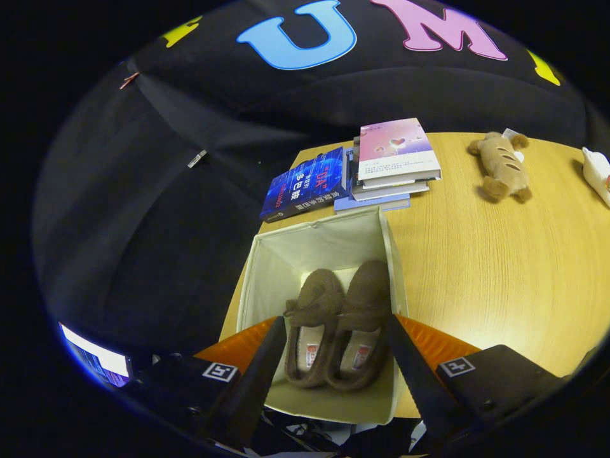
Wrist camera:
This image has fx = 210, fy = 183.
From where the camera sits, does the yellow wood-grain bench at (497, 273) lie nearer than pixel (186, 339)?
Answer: Yes
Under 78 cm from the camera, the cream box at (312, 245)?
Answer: Yes
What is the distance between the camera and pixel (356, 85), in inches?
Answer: 18.6 in from the camera.
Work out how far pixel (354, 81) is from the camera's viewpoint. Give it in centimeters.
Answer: Somewhere near 46.2 cm.
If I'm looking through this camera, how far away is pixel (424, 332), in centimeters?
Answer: Looks like 9.8 cm.
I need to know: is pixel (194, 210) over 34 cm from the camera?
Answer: Yes
